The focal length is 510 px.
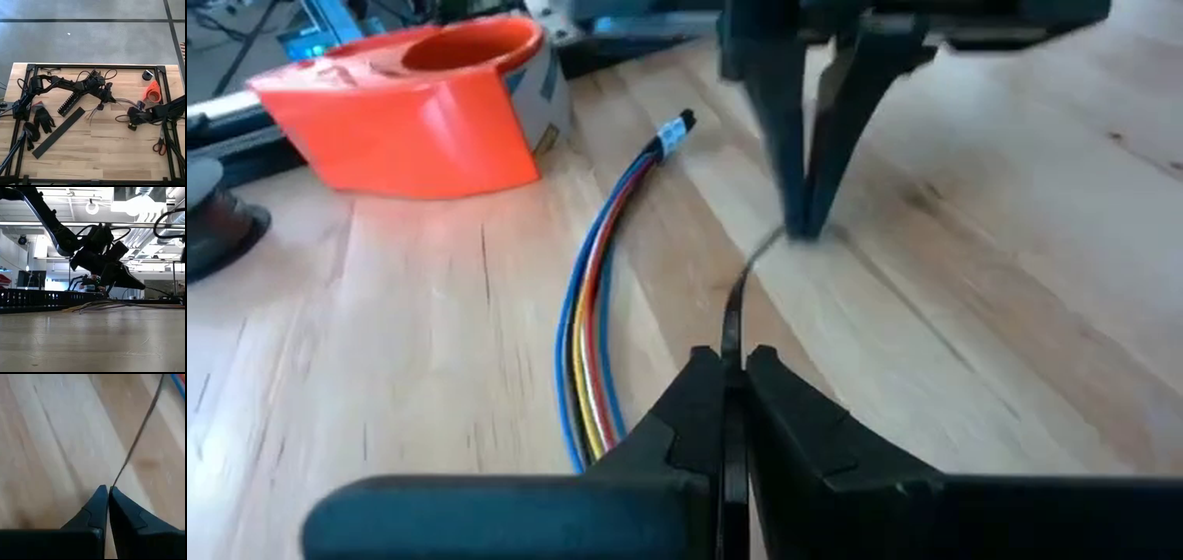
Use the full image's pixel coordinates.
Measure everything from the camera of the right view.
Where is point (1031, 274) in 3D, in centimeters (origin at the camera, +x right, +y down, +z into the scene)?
(12.4, -0.4, 18.0)

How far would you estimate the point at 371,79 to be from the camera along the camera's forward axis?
24.3cm

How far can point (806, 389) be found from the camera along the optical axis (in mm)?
84

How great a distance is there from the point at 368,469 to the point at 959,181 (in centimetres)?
25.7

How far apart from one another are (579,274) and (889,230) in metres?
0.13

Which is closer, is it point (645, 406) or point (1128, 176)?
point (645, 406)

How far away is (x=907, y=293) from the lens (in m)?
0.18

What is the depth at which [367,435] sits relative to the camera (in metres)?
0.18

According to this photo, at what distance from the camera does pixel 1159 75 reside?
9.79 inches

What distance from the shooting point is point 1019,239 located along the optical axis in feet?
0.63

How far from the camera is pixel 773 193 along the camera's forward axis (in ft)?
0.77

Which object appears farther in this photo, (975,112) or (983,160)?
(975,112)

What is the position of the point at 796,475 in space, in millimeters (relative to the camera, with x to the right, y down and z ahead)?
(14, 25, 67)

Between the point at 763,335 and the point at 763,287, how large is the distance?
0.02m

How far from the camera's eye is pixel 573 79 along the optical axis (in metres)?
0.35

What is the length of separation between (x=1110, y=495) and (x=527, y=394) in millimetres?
172

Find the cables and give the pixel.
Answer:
(596, 296)

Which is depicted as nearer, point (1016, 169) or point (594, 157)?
point (1016, 169)
